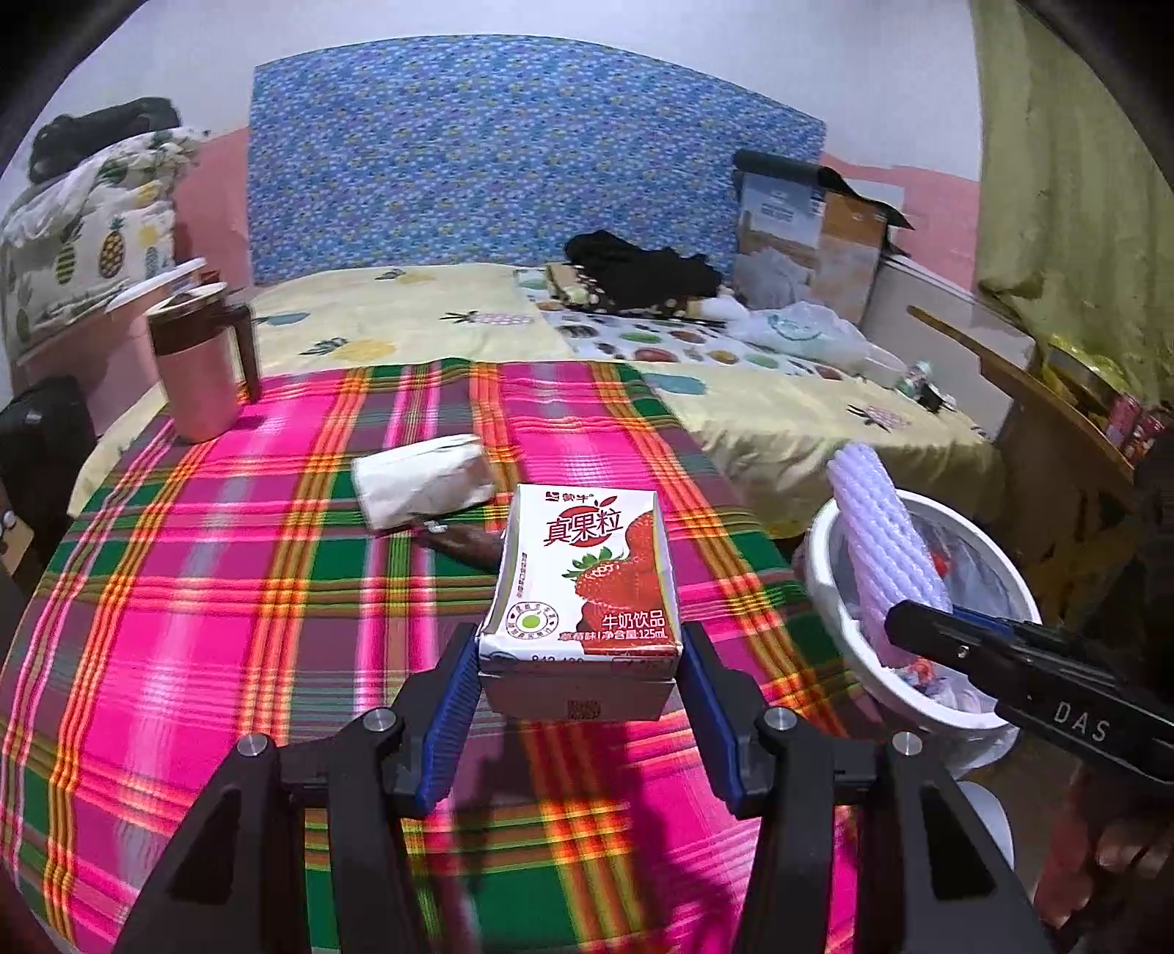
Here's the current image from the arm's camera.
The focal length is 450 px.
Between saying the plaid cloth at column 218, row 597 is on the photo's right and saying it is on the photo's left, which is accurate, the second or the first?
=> The second.
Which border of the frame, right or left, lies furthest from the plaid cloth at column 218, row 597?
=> Right.
